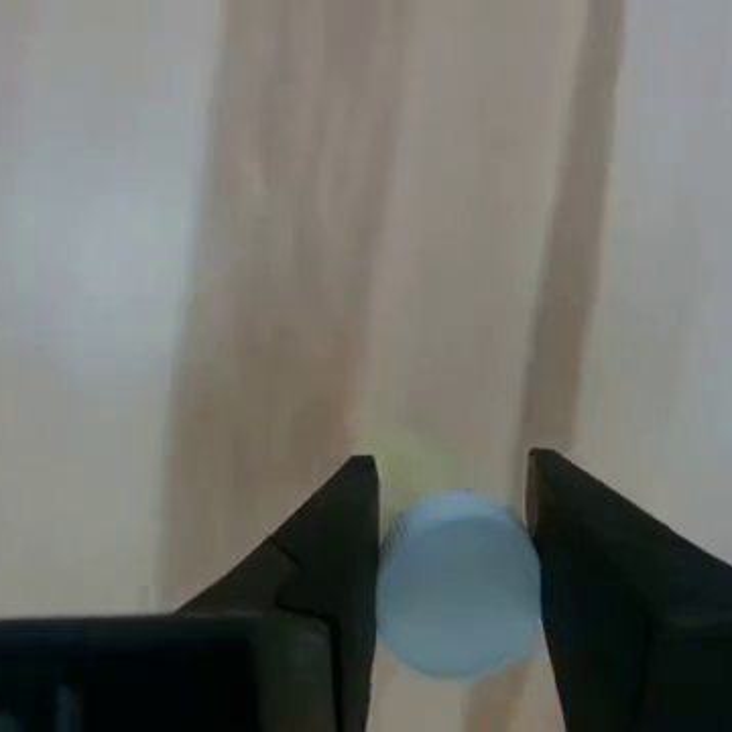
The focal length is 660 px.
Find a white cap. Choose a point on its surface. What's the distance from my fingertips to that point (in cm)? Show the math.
Where the fingertips would meet: at (444, 487), depth: about 11.0 cm
White cap: at (460, 619), depth: about 9.2 cm
Forward = object depth - fingertip depth = 9.2 - 11.0 = -1.8 cm
Right of the fingertips: about 0.1 cm
Down from the fingertips: about 1.5 cm
Total distance = sqrt(forward^2 + right^2 + down^2) = sqrt((-1.8)^2 + 0.1^2 + 1.5^2) = 2.3 cm
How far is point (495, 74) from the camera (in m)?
0.169
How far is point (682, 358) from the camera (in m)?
0.180
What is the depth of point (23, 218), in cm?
16.1
